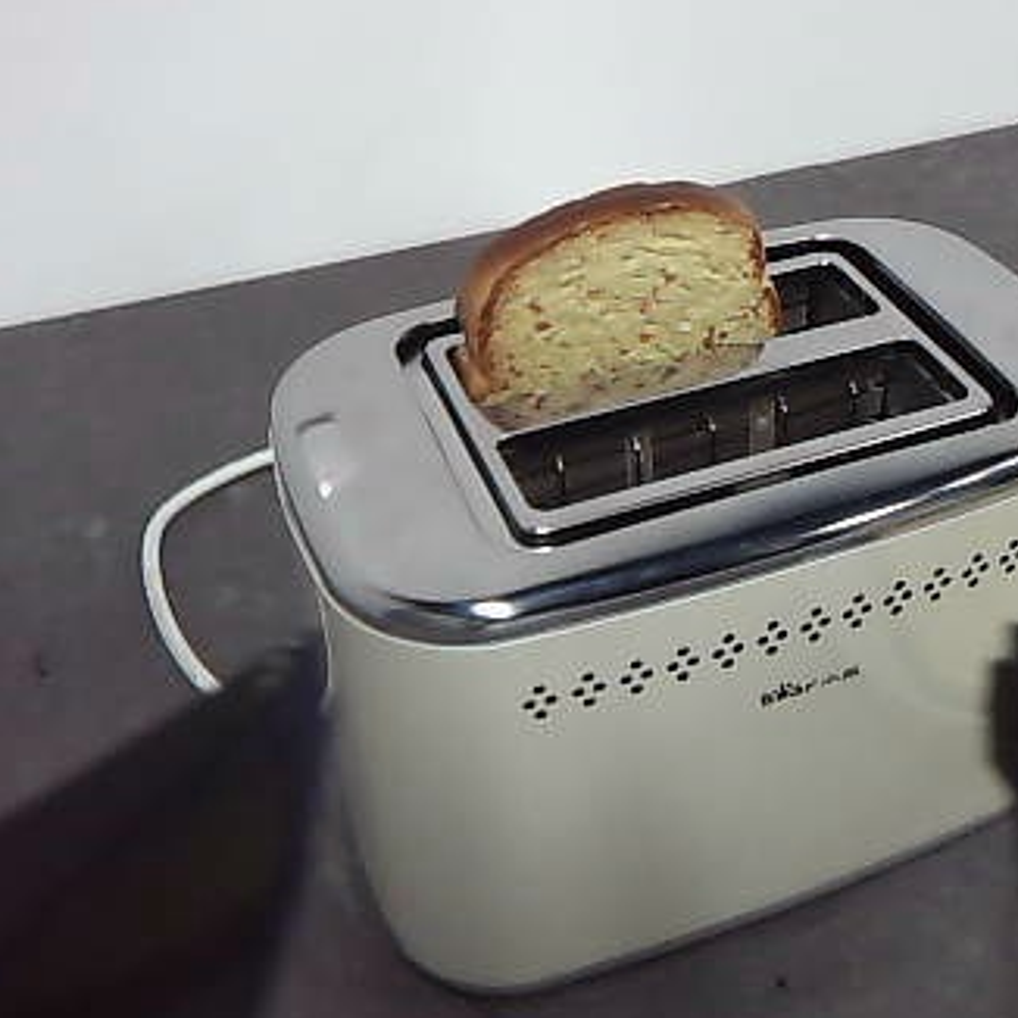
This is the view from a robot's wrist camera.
length the bread please

9.9 cm.

How wide is the bread where the fingers would close on it?

6.1 cm.

Depth-wise, the toaster or the bread: which comes first?

The toaster.

Q: distance between the bread seen at column 622, row 295 and the toaster seen at column 663, row 644?

11.8 cm.

